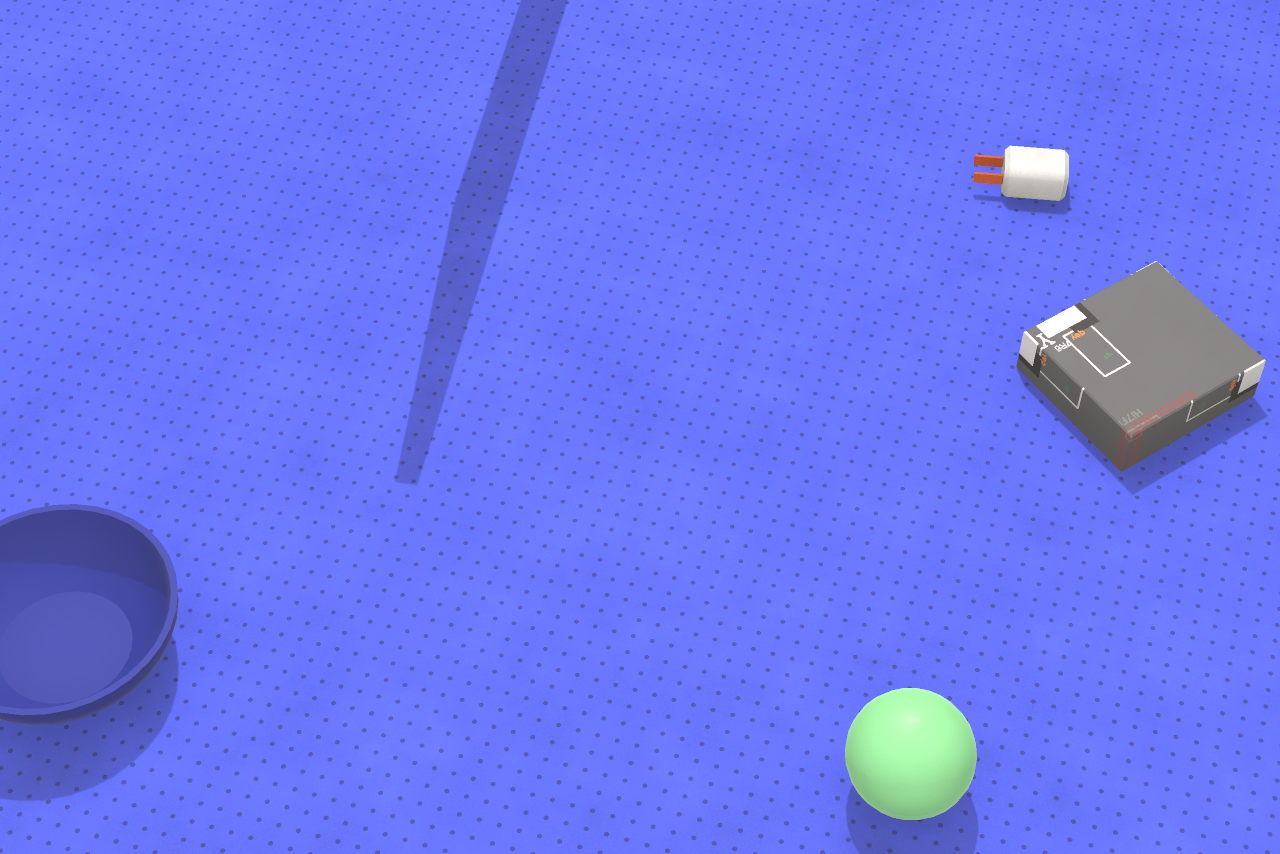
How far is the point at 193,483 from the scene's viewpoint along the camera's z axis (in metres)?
1.01

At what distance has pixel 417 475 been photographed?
3.341 ft

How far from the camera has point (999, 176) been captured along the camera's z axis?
3.682 feet

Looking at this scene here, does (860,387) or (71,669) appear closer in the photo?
(71,669)

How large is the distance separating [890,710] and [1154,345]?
0.847 feet

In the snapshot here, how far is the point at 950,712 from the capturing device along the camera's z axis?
2.896 feet

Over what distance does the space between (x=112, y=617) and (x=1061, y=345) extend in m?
0.46

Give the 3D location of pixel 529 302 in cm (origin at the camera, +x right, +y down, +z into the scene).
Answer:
(-5.5, -6.2, 108.6)

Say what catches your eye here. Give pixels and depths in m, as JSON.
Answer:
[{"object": "charger", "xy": [1027, 172], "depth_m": 1.115}, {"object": "box", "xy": [1139, 365], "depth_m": 1.024}]

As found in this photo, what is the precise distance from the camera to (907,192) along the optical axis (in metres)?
1.13

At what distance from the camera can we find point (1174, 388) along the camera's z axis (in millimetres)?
1016

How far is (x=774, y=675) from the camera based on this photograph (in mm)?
950

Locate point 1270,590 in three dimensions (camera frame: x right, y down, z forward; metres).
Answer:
(0.283, 0.073, 0.978)

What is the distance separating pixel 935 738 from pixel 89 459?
42.1 cm

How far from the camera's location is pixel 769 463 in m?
1.02

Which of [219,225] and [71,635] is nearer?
[71,635]

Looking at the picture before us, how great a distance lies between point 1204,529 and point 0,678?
541 millimetres

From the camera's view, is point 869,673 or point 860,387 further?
point 860,387
